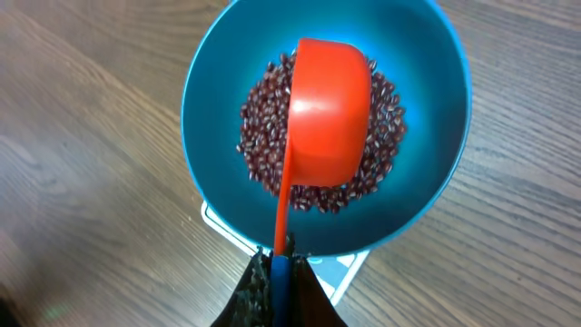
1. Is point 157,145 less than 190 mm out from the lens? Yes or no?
No.
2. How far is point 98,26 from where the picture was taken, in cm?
Roughly 36.7 cm from the viewpoint.
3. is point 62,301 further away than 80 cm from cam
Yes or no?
No.
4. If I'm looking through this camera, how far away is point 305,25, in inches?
Maybe 8.3 in.
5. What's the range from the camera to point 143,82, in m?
It's roughly 0.339 m from the lens.
